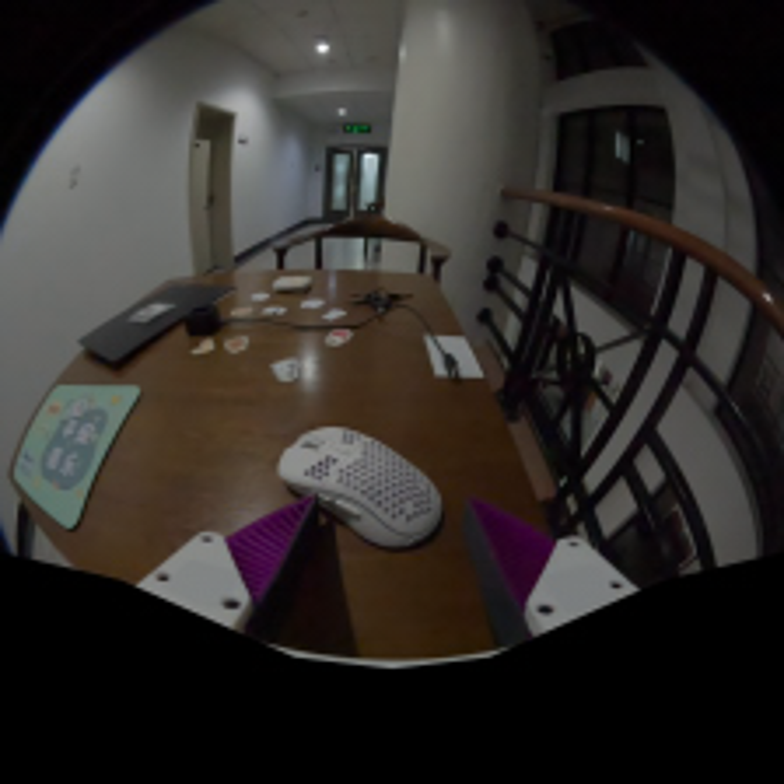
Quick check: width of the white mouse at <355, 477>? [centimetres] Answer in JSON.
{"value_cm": 5.7}
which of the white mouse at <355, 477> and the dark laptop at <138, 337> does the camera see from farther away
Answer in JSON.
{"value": "dark laptop"}
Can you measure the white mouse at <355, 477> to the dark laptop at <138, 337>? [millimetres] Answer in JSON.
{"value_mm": 438}
